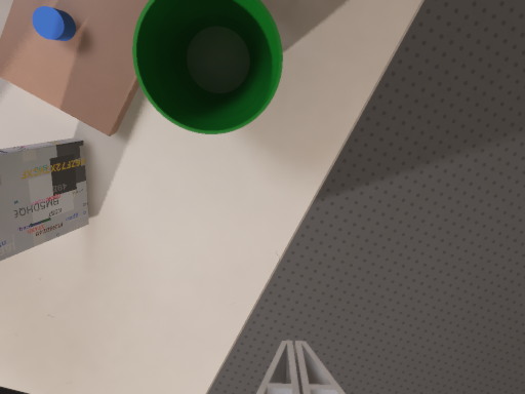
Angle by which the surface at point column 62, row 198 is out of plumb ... 28°
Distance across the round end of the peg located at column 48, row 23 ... 12 mm
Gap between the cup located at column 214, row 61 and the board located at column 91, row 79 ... 10 mm
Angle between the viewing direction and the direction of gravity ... 21°
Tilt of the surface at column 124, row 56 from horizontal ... 0°
